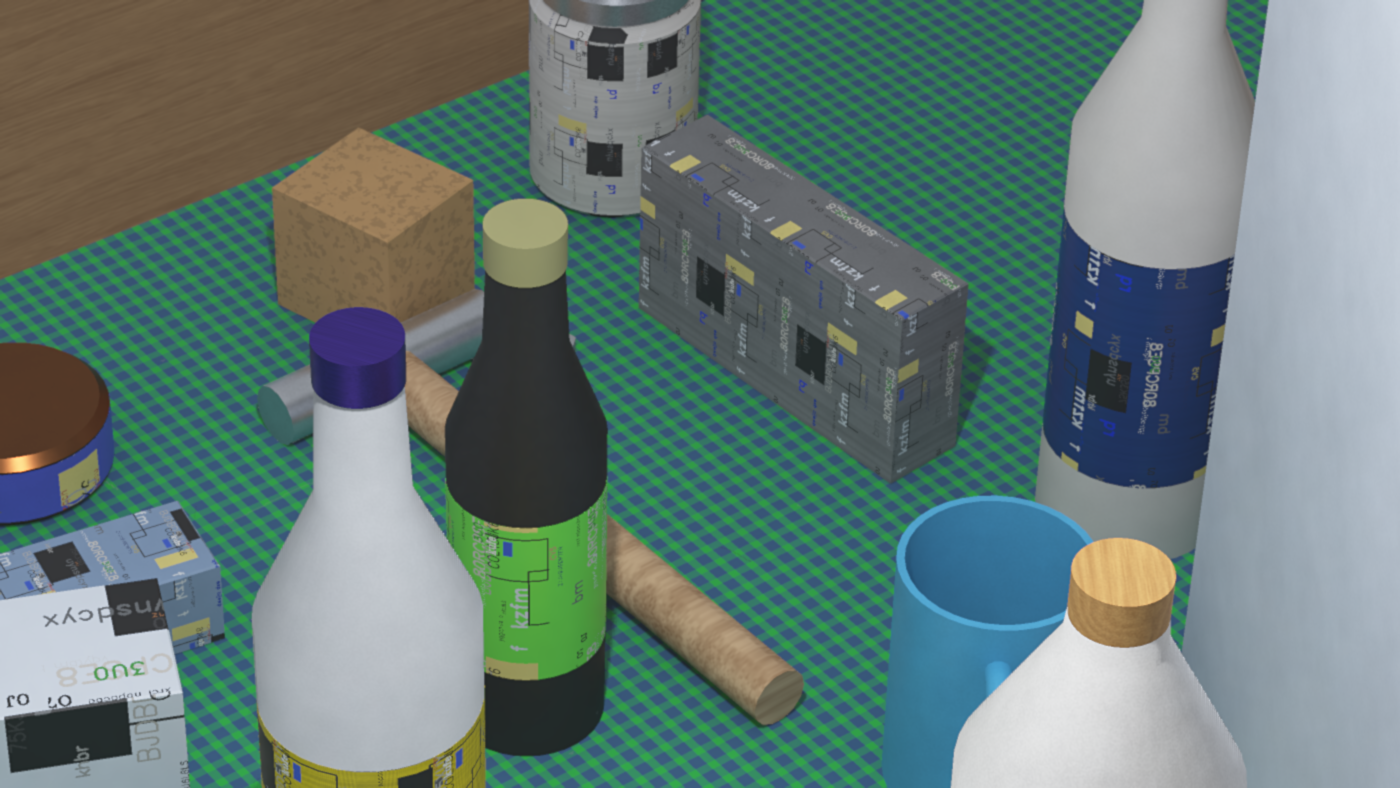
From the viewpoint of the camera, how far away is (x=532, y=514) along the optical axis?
1.45 m

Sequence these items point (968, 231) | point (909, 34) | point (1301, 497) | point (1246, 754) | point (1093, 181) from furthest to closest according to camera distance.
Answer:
point (909, 34) → point (968, 231) → point (1093, 181) → point (1246, 754) → point (1301, 497)

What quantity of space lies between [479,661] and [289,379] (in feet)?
1.23

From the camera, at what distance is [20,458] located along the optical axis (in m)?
1.61

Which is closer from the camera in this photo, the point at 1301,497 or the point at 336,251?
the point at 1301,497

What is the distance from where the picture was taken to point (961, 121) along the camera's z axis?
1.87 meters

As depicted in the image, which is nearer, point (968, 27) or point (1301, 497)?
point (1301, 497)

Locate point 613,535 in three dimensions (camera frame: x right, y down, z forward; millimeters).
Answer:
(-35, 57, 1592)

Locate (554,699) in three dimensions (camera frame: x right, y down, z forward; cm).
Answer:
(-5.5, 11.6, 151.2)

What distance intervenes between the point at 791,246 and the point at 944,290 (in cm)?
6.8

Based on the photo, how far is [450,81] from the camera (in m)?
3.52

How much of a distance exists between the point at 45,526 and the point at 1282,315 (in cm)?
55.4

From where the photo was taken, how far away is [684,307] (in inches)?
67.80

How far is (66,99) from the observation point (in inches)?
137.27

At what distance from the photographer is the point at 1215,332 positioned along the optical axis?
1559 millimetres

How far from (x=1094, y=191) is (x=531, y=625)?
0.894ft

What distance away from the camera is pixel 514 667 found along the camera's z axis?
1.50 metres
